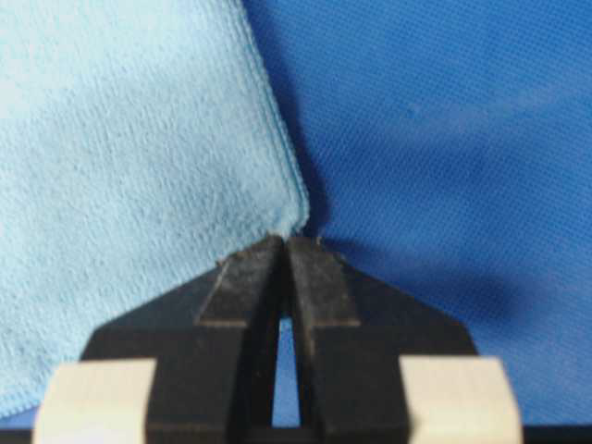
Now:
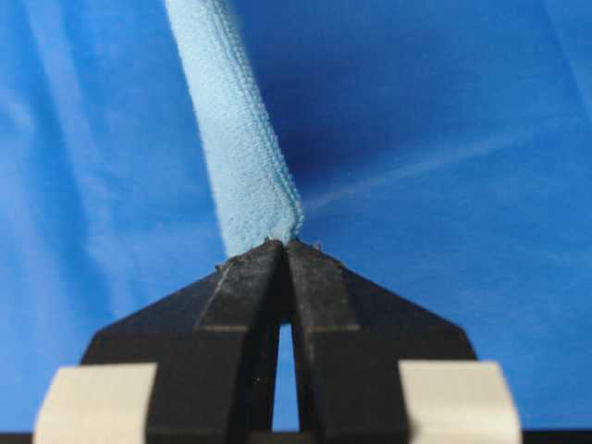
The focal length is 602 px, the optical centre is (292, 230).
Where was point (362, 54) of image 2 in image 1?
out of view
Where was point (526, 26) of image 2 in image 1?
out of view
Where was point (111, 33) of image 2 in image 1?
out of view
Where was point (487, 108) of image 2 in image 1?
out of view
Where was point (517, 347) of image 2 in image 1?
out of view
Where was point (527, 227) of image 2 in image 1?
out of view
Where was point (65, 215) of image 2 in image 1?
out of view
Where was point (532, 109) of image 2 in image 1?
out of view
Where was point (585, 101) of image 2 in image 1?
out of view
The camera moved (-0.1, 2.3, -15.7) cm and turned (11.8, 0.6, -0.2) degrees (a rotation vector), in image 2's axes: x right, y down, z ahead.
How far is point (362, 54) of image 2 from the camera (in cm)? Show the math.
In image 1: out of view, so can't triangulate
Depth ~ 32.8 cm
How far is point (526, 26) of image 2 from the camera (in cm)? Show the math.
In image 1: out of view, so can't triangulate
Depth ~ 32.6 cm
